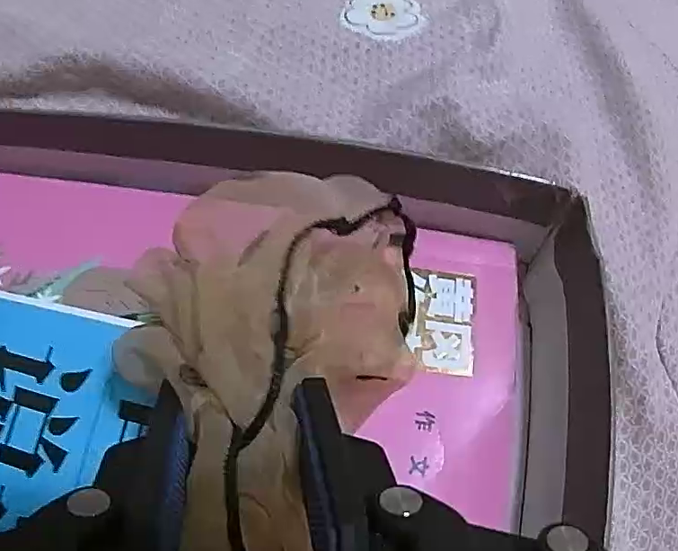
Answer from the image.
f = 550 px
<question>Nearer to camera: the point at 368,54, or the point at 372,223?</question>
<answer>Between the point at 368,54 and the point at 372,223, the one more in the foreground is the point at 372,223.</answer>
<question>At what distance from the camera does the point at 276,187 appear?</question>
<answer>From where the picture was taken, the point at 276,187 is about 0.127 m away.</answer>
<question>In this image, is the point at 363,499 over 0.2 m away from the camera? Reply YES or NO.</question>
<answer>NO</answer>
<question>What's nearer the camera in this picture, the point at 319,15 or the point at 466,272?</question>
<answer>Between the point at 319,15 and the point at 466,272, the lens is nearest to the point at 466,272.</answer>
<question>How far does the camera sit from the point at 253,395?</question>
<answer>Seen from the camera, the point at 253,395 lies at a depth of 0.098 m.</answer>
